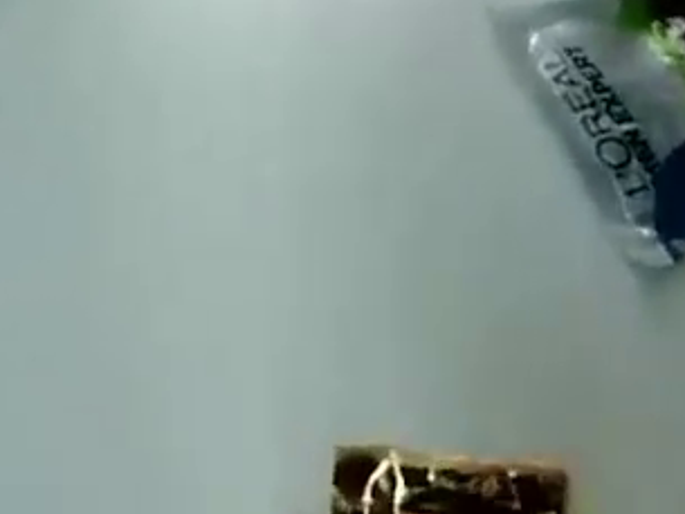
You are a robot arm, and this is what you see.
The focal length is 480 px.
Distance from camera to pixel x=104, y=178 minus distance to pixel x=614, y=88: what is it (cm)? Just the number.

3

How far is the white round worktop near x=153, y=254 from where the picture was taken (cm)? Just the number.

16

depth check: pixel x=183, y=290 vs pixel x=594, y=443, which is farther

pixel x=183, y=290

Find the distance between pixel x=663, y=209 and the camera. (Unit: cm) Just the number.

13

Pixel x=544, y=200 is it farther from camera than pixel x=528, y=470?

yep

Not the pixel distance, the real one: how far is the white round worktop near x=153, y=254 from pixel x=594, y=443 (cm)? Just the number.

15

